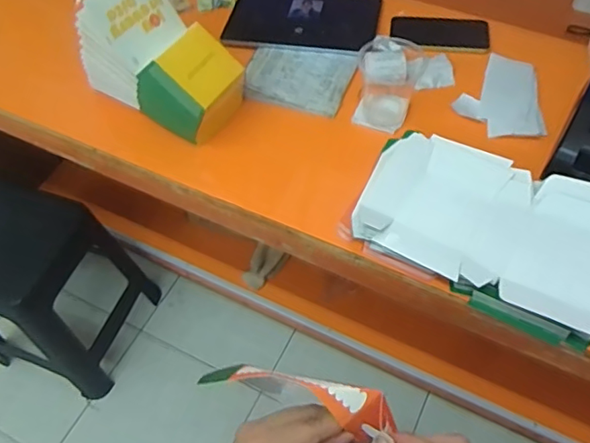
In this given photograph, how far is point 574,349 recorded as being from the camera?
589 millimetres

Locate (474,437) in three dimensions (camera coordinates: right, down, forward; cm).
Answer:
(44.0, 53.0, 130.9)

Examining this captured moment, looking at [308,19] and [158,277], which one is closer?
[308,19]

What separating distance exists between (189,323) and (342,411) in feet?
4.118

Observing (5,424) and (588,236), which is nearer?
(588,236)

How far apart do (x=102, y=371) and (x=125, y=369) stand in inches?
3.53

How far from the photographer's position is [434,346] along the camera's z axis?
4.274ft

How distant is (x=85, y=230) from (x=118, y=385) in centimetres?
48.4

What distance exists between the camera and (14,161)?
1358 mm

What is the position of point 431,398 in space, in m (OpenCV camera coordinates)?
(0.342, 0.443, 1.333)

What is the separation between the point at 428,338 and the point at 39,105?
3.372 feet

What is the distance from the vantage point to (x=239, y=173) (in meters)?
0.741

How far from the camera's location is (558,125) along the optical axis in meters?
0.735

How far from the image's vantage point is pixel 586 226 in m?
0.627

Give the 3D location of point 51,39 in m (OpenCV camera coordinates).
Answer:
(-0.493, -0.366, 1.089)

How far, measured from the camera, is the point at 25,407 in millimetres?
1388

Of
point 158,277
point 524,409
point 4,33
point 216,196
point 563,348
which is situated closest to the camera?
point 563,348

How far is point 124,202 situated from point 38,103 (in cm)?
51.6

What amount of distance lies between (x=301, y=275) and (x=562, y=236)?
0.782 meters

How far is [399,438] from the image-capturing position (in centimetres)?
34.1

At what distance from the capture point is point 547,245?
0.622 m

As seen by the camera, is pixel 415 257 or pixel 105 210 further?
pixel 105 210

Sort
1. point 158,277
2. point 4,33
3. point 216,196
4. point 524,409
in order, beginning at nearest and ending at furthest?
point 216,196 < point 4,33 < point 524,409 < point 158,277
